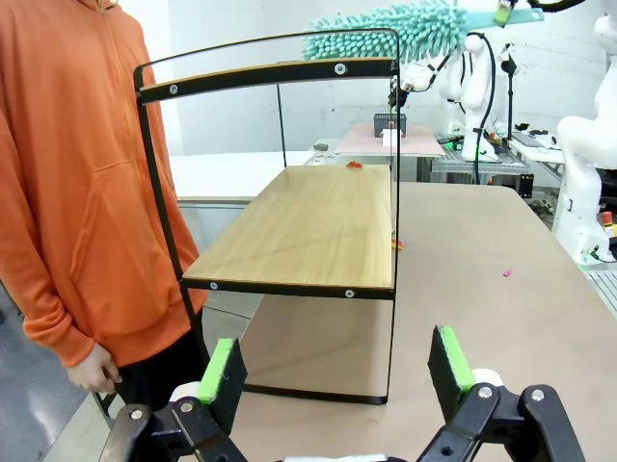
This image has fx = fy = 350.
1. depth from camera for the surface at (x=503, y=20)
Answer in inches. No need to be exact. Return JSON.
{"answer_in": 16}
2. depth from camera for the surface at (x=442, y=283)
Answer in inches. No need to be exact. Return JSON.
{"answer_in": 22}
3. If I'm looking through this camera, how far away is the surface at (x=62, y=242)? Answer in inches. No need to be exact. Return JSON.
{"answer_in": 16}
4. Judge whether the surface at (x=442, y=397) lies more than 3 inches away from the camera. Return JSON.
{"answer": true}
